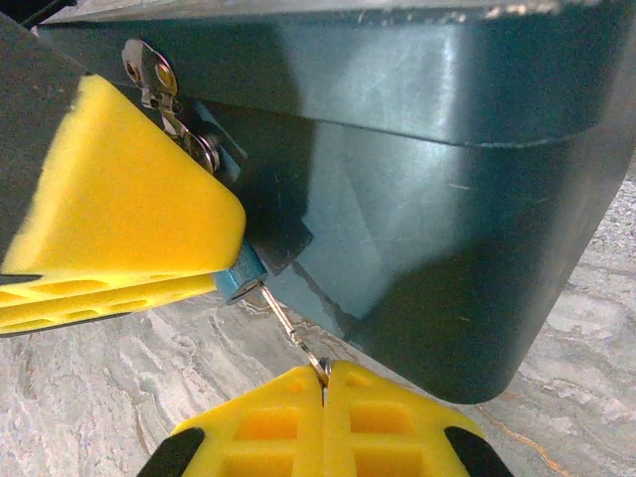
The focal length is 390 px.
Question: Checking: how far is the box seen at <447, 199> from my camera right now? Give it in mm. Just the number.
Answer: 58

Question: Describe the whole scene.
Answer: A dark teal box with a shiny metal latch sits on a grey, marble-patterned surface. Yellow gripper fingers at the left are by a small blue object, while another pair at the bottom grips a thin silvery piece that meets it.

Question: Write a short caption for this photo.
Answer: Yellow gripper fingers hold a thin silvery piece against a small blue object beside a dark teal box.

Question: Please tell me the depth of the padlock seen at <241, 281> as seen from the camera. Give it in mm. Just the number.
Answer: 85

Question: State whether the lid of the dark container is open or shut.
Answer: Shut

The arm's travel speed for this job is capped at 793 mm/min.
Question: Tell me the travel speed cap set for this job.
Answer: The arm's travel speed is capped at 793 mm/min.

